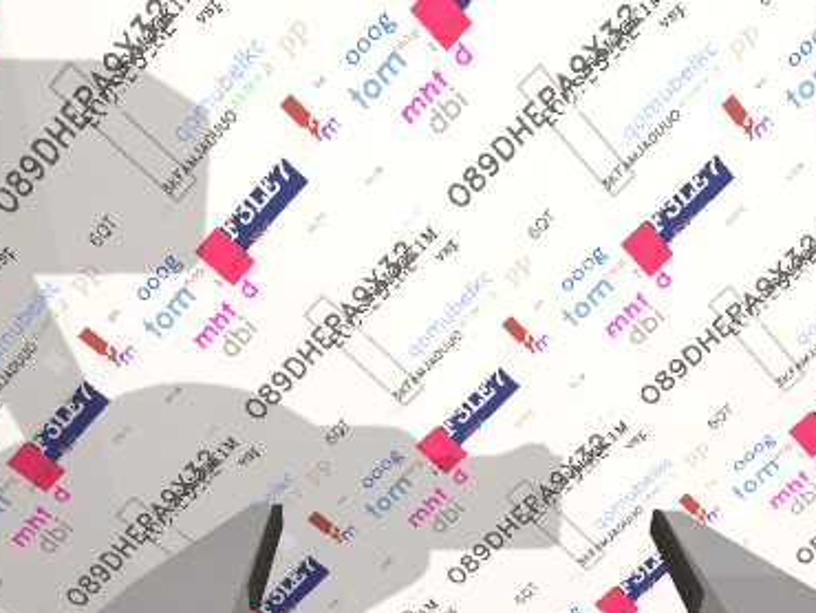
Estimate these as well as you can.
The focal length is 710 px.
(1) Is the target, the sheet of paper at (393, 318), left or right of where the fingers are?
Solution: Left
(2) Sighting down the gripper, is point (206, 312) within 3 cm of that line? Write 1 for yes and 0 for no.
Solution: 0
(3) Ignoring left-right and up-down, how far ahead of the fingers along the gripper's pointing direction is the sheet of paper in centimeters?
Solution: 4 cm
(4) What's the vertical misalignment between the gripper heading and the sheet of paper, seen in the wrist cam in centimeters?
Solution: 2 cm up
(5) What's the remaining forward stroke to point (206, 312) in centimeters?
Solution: 4 cm
